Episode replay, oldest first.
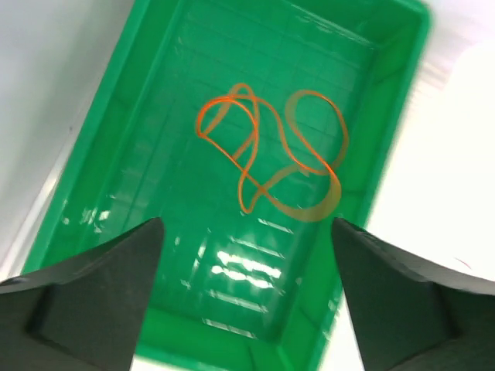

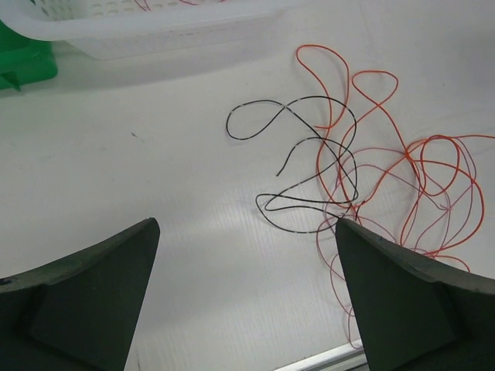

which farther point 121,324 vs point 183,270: Point 183,270.
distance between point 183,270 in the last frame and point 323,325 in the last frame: 161 mm.
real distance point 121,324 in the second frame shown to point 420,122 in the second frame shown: 392 mm.
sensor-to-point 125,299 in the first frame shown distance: 108 mm.
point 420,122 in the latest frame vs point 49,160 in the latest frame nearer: Point 49,160 in the latest frame.
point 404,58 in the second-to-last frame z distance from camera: 277 mm.
